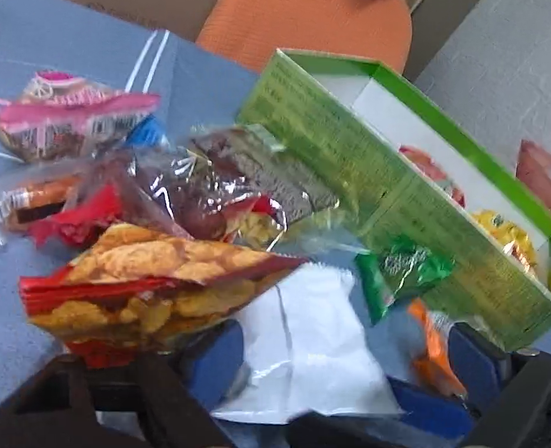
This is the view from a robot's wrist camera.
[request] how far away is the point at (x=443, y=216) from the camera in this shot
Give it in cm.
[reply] 26.3 cm, roughly.
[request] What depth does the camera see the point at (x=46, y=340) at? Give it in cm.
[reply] The camera is 15.0 cm from the point at (x=46, y=340).
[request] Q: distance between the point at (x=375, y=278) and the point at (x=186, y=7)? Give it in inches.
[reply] 24.8 in
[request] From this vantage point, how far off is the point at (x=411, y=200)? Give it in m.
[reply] Close to 0.273 m.
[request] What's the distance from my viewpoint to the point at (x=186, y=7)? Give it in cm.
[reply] Roughly 68.7 cm.
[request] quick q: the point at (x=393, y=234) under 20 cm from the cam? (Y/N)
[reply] N
